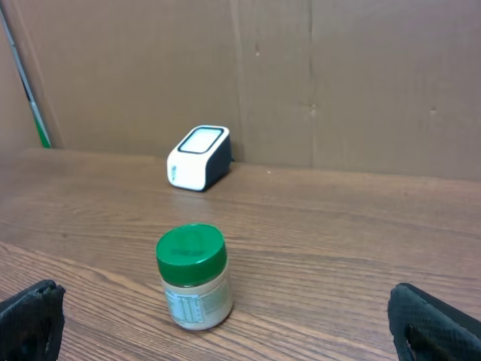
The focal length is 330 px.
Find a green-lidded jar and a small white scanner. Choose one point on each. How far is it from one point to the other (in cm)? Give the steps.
Green-lidded jar: pixel (190, 247), depth ≈ 30.4 cm
Small white scanner: pixel (199, 159), depth ≈ 58.2 cm
Difference in the image plane ≈ 10.0 cm
Depth difference = 58.2 - 30.4 = 27.8 cm
Total distance = √(difference in the image plane² + depth difference²) = √(10.0² + 27.8²) = 29.5 cm
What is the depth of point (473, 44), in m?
0.465
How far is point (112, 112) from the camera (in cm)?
83.9
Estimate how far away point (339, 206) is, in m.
0.502
